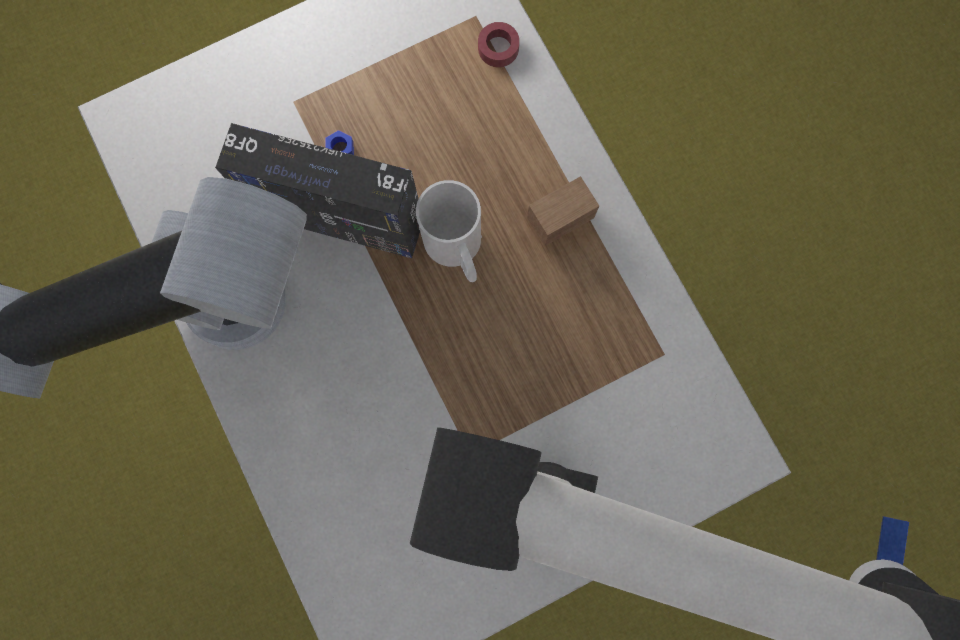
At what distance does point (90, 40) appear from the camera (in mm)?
1861

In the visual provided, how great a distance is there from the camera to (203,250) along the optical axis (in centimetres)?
61.2

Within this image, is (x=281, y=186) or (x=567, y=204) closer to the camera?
(x=281, y=186)

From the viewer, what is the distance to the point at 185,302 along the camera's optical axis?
648 mm

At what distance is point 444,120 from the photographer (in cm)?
101.7

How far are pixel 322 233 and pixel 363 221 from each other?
12.9cm

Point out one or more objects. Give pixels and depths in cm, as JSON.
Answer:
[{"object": "mug", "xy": [450, 221], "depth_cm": 98.9}, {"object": "box", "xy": [328, 187], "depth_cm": 82.5}]

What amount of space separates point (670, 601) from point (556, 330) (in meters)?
0.53

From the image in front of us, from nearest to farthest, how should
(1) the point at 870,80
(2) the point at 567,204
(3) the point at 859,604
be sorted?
(3) the point at 859,604, (2) the point at 567,204, (1) the point at 870,80

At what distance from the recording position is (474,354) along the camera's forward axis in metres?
0.96

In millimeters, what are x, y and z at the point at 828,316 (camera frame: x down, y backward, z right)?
(-8, -1732, 751)

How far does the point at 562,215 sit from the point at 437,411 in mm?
274

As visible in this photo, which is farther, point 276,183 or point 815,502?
point 815,502

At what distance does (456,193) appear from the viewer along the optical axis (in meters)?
0.92

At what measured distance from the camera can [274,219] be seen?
630 mm

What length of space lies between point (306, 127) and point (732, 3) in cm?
127.0

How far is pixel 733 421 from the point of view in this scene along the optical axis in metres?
0.95

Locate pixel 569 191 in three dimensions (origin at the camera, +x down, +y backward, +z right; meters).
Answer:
(-0.152, -0.949, 0.106)
